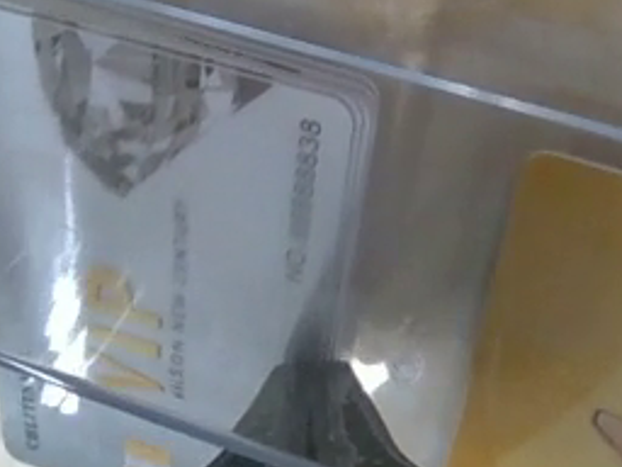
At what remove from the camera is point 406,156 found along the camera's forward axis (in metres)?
0.14

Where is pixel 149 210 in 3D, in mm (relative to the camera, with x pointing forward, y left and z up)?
(139, 21, 3)

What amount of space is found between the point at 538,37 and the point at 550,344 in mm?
40

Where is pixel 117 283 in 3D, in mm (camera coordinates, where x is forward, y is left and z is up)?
(148, 27, -7)

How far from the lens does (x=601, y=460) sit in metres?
0.14

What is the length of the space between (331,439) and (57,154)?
2.18 inches

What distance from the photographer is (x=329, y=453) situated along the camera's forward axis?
10.6cm

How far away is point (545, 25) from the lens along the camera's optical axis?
0.12m

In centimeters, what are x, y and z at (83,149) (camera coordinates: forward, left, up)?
(13.7, 2.9, 1.1)

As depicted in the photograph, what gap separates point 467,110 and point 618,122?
0.02 meters

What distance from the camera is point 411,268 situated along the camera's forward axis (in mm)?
145

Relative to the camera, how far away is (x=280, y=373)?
0.451ft

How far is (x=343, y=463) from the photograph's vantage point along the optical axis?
10.3 cm

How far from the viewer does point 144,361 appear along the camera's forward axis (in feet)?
0.51

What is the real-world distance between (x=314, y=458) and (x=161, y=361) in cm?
5.4

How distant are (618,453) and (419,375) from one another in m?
0.03

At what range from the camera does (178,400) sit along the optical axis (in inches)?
6.23

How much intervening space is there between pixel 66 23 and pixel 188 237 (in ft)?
0.10
